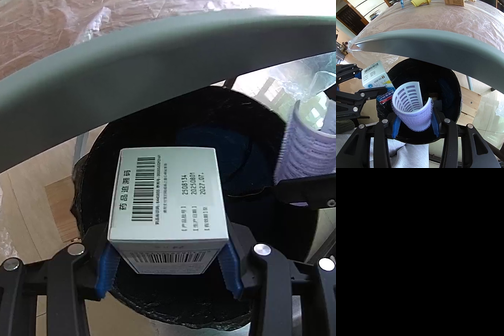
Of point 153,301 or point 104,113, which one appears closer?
point 104,113

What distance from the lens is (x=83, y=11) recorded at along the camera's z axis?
89mm

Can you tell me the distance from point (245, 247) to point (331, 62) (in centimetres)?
44.4

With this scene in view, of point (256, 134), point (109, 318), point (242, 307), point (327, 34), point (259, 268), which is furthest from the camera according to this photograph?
point (109, 318)

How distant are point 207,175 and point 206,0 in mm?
99

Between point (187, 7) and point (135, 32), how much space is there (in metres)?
0.058

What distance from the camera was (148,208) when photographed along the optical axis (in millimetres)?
83

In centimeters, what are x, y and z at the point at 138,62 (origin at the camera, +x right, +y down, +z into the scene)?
(-1.0, -3.5, 6.7)

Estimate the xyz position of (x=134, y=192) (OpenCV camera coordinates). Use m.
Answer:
(-0.013, 0.010, 0.087)

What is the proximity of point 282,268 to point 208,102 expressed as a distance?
0.654 feet

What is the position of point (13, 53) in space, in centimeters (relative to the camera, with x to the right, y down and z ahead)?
(-7.5, -5.4, 7.8)

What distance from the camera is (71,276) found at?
63 millimetres

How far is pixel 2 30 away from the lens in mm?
83

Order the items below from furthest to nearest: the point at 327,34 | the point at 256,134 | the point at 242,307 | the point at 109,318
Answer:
the point at 109,318 > the point at 256,134 > the point at 242,307 > the point at 327,34

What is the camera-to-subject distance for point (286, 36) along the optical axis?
0.087 metres

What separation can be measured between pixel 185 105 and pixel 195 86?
14.5 centimetres

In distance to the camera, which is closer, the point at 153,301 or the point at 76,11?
the point at 76,11

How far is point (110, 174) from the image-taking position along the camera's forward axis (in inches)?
7.85

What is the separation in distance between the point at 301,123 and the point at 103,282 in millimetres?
116

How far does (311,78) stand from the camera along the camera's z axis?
379 millimetres

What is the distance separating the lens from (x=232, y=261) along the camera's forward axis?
0.076 m

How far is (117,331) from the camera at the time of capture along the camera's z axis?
0.618 meters
